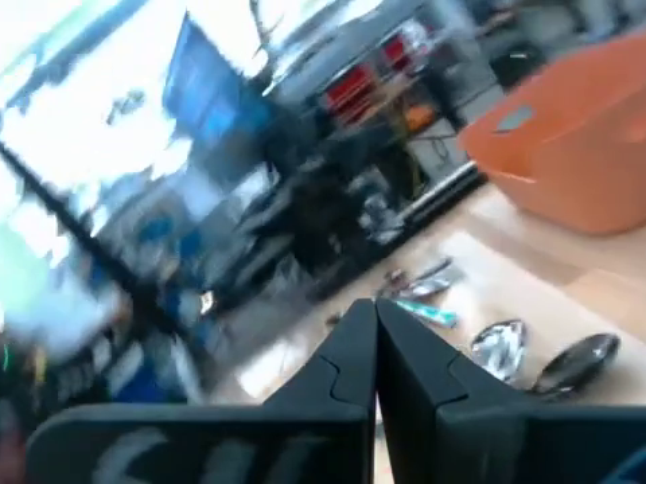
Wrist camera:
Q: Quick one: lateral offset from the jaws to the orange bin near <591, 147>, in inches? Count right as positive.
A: +8.1
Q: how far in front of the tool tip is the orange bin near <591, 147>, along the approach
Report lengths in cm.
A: 27.3
